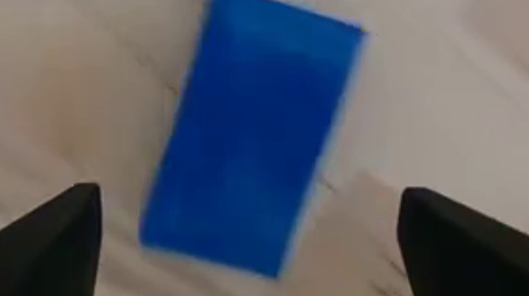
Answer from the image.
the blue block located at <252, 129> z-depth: 13.4 cm
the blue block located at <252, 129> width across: 3.3 cm
